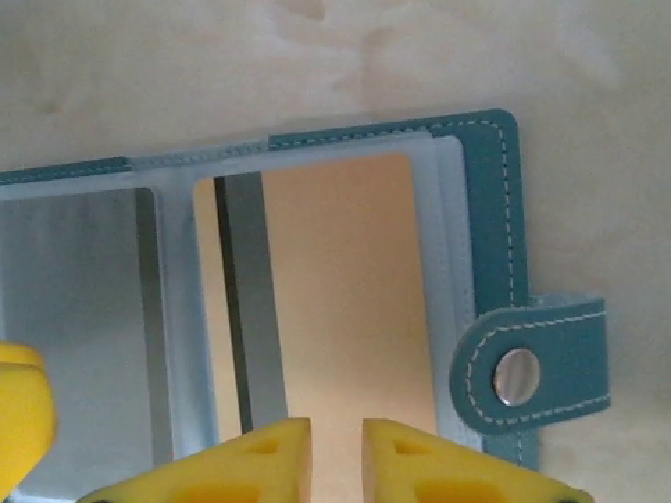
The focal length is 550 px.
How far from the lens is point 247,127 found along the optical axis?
0.467 ft

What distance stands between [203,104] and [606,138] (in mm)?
99

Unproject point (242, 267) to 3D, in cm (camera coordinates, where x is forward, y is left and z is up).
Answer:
(13.4, 2.3, -0.4)

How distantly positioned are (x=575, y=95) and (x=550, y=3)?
2.1cm

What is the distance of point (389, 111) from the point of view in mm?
130

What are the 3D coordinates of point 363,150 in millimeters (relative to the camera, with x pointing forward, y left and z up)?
(129, -7, 24)

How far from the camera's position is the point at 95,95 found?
0.157 m

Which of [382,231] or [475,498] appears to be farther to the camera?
[382,231]

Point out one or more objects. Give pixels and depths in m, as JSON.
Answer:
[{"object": "tan-orange card", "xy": [349, 288], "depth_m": 0.128}]

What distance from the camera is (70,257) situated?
0.490 ft

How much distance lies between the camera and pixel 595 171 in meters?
0.117

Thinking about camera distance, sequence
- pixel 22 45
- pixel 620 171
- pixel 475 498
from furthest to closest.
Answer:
pixel 22 45 > pixel 620 171 > pixel 475 498

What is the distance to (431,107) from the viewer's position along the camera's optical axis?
12.7 cm

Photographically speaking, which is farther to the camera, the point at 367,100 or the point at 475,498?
the point at 367,100

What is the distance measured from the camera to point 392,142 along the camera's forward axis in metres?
0.128

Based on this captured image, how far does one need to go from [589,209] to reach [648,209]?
0.011 m

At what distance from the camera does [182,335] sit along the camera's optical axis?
0.139 metres

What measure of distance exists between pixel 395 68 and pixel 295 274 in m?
0.055
